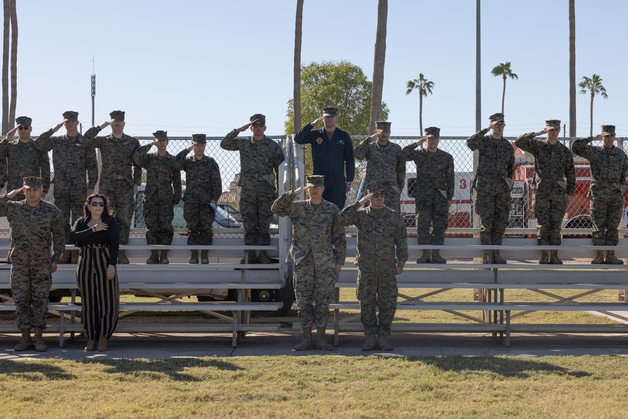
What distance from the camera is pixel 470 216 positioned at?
384 inches

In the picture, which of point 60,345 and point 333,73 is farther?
point 333,73

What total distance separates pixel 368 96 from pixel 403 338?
3102cm

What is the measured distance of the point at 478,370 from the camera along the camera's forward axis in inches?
269

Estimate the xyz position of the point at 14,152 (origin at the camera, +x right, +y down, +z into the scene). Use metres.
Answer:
(-3.68, -0.70, 8.88)

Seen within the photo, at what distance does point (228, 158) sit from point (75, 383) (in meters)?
3.64

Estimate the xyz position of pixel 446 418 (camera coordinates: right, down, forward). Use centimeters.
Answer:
(98, 154, 534)

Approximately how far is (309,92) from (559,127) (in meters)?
30.0

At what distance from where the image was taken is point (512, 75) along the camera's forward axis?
56.6 m

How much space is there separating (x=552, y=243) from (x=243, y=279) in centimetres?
386

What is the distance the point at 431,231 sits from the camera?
903 cm

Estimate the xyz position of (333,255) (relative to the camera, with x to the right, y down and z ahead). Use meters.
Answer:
(0.22, 0.50, 7.93)

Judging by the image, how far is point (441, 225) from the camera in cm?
896

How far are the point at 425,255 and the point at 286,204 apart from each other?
2.12m

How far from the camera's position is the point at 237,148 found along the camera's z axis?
890 centimetres

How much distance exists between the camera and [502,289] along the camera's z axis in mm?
8812

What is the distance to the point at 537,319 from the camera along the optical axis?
10.6 meters

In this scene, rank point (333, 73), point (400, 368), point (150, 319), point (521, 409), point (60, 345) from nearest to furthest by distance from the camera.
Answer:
point (521, 409) < point (400, 368) < point (60, 345) < point (150, 319) < point (333, 73)

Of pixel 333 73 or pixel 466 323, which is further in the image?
pixel 333 73

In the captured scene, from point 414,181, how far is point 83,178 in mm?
4171

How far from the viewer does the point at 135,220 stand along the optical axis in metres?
9.77

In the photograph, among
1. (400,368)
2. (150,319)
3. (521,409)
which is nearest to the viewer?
(521,409)

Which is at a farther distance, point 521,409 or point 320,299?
point 320,299
